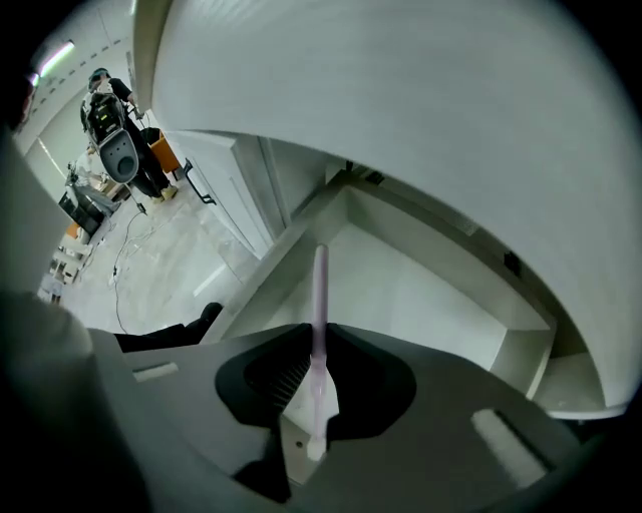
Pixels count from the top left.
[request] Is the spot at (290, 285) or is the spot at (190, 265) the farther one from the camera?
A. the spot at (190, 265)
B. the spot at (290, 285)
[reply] A
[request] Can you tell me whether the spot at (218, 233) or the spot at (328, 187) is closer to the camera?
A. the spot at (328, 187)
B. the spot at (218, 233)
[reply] A
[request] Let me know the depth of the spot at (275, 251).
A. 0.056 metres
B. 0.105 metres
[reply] B
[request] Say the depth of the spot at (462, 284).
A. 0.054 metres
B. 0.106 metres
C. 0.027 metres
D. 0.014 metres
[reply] B
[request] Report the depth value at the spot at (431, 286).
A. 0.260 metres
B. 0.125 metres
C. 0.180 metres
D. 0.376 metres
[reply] B
